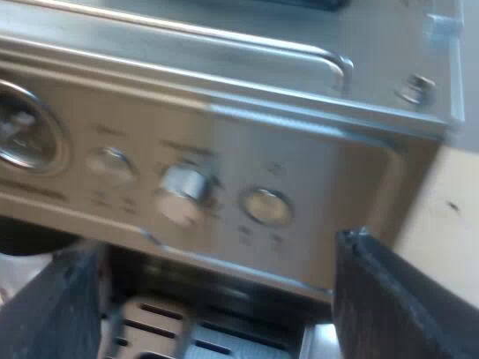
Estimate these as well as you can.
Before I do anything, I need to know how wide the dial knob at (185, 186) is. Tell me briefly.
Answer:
Close to 1.9 centimeters.
